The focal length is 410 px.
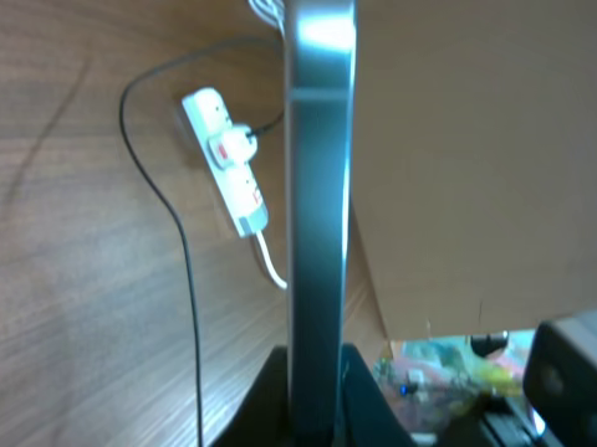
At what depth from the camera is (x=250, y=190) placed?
1.904 feet

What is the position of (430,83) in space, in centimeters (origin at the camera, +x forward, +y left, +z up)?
(80.0, -26.7, 28.2)

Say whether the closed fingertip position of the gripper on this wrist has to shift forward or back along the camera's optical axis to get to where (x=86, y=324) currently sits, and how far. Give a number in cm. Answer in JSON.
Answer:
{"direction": "forward", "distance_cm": 27.9}

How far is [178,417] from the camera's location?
17.27 inches

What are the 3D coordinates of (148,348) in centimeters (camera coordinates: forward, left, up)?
(42.4, 15.5, -13.0)

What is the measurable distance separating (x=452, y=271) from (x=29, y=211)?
2.569ft

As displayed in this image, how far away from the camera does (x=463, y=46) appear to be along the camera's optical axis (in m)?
0.760

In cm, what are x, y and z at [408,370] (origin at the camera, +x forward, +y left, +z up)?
(243.1, -67.5, -90.1)

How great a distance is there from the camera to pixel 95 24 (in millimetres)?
444

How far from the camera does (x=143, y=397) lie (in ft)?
1.337

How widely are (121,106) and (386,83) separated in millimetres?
568

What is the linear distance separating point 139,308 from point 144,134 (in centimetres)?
19.8

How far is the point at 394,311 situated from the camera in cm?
96.1

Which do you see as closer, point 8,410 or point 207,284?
point 8,410

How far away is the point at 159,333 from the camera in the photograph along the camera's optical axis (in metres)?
0.439

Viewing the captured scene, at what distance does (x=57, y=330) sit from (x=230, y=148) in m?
0.277

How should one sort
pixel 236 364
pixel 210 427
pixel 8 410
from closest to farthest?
pixel 8 410 → pixel 210 427 → pixel 236 364

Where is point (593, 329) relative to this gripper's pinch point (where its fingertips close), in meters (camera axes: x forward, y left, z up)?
(0.027, -0.091, 0.000)

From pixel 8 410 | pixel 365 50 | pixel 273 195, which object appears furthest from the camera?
pixel 365 50

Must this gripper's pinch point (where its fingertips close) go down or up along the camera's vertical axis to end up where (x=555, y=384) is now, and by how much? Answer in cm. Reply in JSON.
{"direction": "down", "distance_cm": 2.0}

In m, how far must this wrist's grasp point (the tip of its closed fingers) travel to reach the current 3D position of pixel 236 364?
0.467

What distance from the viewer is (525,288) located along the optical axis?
2.672 feet

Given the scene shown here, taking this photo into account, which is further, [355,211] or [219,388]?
[355,211]

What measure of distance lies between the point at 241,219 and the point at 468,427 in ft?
1.445

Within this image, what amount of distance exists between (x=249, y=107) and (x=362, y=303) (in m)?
0.493

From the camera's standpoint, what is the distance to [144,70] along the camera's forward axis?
49.1 centimetres

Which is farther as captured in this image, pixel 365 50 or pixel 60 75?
pixel 365 50
